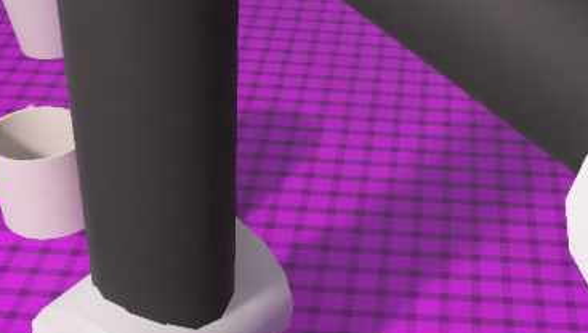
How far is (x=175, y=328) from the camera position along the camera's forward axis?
535 millimetres

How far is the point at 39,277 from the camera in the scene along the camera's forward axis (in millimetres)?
785

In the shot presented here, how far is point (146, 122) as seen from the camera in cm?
44.8

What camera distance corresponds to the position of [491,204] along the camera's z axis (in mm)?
845

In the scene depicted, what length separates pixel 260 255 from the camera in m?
0.582

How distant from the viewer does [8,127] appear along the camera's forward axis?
0.836m
